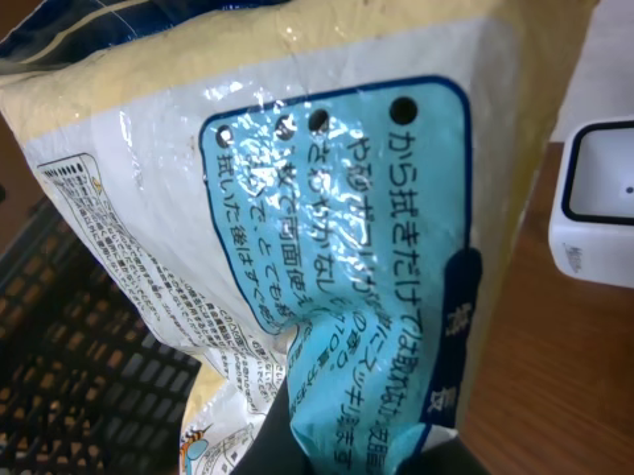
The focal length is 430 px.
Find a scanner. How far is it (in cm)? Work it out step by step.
Position in the image: (621, 198)
Endpoints: (610, 283), (629, 117)
Size in pixels = sqrt((629 - 610)^2 + (283 - 117)^2) = 167 px
True size: about 13.6 cm
Depth = focal length * true size / size in pixels = 430 * 13.6 / 167 = 35.0 cm
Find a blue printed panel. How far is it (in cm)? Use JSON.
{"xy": [357, 224], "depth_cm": 6.4}
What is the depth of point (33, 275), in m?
0.61
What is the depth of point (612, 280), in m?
0.36
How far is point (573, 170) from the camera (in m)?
0.35
